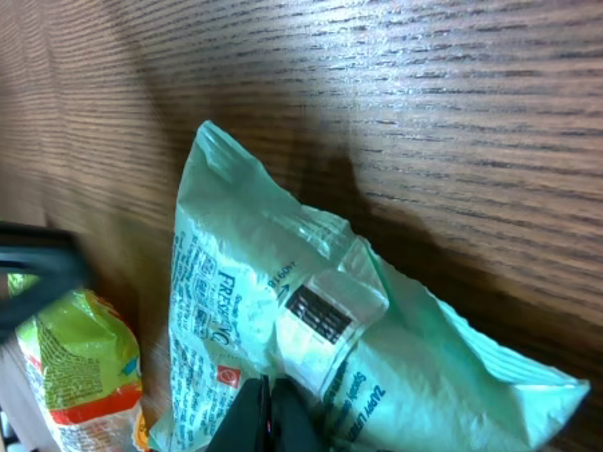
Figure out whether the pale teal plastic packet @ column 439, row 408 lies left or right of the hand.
Right, that's it.

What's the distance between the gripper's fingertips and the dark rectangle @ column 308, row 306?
Something like 0.033 meters.

